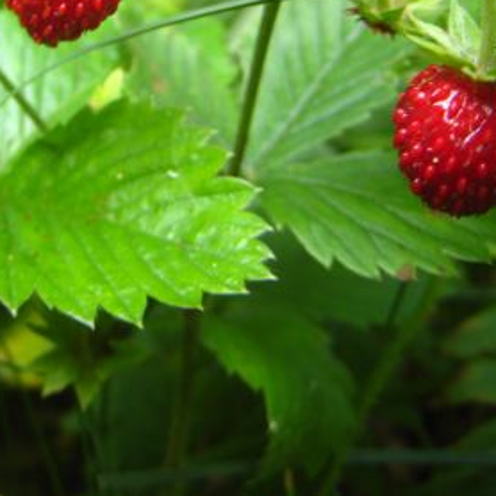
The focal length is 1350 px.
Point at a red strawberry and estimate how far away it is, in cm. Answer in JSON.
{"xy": [459, 141], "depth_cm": 10.1}
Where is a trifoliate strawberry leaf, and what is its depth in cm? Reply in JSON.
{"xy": [100, 220], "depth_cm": 12.1}
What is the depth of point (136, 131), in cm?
12.4
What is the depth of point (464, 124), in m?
0.101
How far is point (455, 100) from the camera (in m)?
0.102
